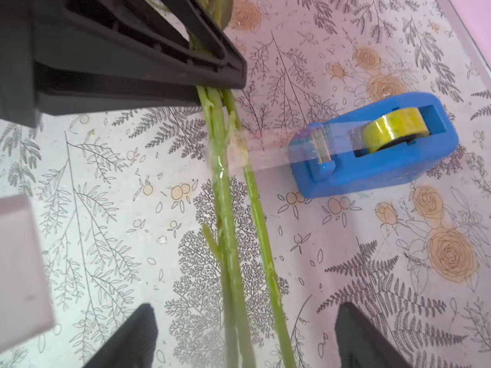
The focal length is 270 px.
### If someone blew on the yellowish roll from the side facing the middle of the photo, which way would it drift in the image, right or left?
right

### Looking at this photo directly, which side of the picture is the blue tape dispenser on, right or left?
right

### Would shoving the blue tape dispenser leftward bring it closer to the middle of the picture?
yes

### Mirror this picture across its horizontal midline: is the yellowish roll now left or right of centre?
right

